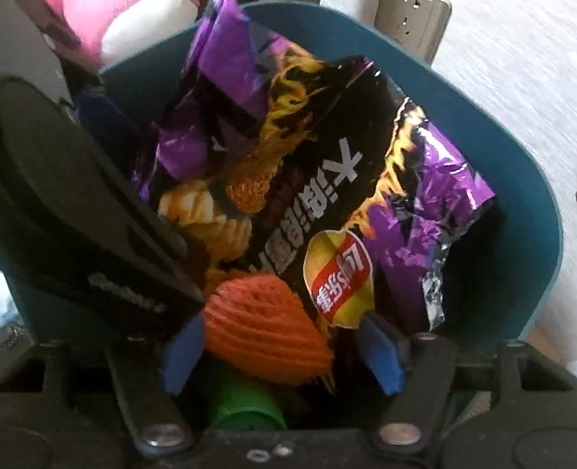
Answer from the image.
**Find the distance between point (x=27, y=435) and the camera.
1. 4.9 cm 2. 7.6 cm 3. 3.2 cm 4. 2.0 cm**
1

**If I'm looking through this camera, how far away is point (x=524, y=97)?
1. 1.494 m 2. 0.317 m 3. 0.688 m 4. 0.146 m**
2

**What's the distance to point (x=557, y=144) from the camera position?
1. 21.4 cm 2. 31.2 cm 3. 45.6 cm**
2

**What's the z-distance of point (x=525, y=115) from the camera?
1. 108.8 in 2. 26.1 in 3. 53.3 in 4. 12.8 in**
4

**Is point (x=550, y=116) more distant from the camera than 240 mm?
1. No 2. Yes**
2

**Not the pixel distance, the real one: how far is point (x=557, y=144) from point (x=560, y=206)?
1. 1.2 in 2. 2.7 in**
2

